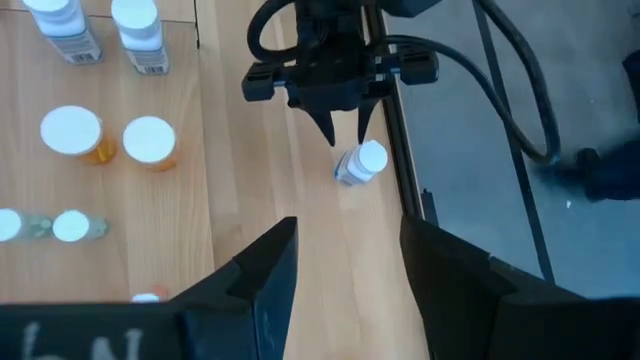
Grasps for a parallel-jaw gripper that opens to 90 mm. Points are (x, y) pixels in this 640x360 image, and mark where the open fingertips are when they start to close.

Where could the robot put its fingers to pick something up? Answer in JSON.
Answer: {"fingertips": [[79, 252], [89, 202]]}

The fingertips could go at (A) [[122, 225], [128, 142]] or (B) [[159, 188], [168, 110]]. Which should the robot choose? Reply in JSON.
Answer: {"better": "B", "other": "finger_hits_object"}

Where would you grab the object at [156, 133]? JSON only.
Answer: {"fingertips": [[123, 164], [184, 132]]}

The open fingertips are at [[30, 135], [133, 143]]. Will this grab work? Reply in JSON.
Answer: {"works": false, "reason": "blocked"}

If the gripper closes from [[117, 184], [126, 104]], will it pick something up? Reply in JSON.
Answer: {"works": false, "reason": "slips"}

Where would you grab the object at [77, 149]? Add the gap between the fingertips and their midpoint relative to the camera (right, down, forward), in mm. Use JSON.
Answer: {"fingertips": [[57, 165], [111, 115]], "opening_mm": 67, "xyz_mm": [-227, -39, 313]}

